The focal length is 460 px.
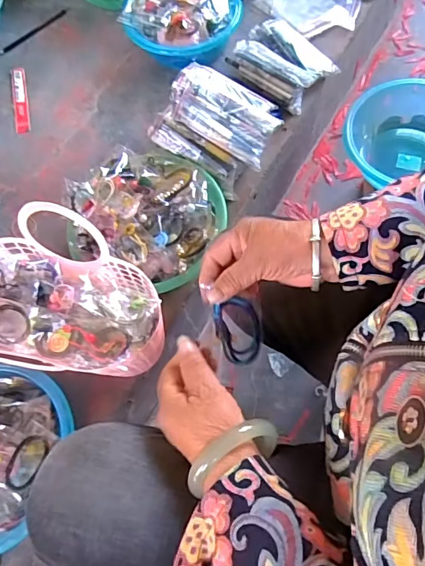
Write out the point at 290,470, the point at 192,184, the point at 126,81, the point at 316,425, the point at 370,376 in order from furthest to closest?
the point at 126,81
the point at 316,425
the point at 192,184
the point at 290,470
the point at 370,376

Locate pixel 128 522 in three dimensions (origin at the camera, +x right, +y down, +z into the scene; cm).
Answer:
(-5.9, 17.1, 34.4)

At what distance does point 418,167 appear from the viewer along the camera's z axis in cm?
75.4

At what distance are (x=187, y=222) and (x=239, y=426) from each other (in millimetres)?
418

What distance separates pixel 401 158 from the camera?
75.9 centimetres

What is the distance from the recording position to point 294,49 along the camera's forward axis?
0.842 metres

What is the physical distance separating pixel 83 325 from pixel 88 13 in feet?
2.536

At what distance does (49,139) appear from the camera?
2.863 feet

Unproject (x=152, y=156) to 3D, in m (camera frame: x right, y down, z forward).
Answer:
(-0.097, -0.209, 0.748)

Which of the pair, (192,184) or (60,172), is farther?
(60,172)

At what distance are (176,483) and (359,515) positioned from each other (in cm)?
16.5

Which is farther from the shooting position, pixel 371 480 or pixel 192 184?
pixel 192 184

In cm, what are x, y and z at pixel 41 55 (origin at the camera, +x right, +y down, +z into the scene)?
(-36.3, -48.9, 97.9)

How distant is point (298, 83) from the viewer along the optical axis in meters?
0.792

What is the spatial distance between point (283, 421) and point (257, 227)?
517mm

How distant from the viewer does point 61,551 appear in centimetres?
34.9

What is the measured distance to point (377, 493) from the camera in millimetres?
224

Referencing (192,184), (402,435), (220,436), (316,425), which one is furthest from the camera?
(316,425)

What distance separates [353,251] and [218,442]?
0.600ft

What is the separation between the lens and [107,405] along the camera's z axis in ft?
2.222

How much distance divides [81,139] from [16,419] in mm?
511

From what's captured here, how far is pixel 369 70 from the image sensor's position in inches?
43.17
